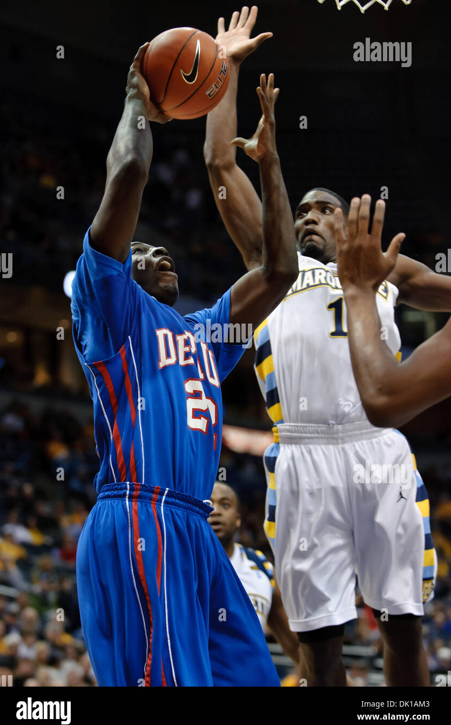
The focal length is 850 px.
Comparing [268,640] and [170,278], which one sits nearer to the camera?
[170,278]

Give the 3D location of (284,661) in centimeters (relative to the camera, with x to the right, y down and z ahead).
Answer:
(62, 316, 897)

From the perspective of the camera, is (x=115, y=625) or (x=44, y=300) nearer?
(x=115, y=625)

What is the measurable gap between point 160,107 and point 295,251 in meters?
0.78

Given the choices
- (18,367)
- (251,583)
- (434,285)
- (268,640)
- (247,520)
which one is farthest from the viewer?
(18,367)

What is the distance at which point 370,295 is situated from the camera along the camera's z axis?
249 centimetres

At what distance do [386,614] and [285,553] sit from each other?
0.50 meters

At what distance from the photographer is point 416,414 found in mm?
2453

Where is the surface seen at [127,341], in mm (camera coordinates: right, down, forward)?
(-360, -78, 3102)

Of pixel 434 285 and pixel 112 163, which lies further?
pixel 434 285

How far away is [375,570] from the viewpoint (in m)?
3.64

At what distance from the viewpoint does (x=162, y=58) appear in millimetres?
3303

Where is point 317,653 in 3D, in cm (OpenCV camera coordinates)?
(39, 123, 358)

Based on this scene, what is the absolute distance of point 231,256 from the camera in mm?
15173

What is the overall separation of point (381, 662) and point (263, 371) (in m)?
5.94

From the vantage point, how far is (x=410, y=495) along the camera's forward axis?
12.1 feet

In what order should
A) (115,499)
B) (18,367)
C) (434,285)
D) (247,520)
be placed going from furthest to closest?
(18,367)
(247,520)
(434,285)
(115,499)

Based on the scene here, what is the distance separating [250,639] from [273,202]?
5.43 ft

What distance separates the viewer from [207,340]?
136 inches

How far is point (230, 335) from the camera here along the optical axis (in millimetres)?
3496

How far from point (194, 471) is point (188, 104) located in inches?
58.0

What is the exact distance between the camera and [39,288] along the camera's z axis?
47.7 feet

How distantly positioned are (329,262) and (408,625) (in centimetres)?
178
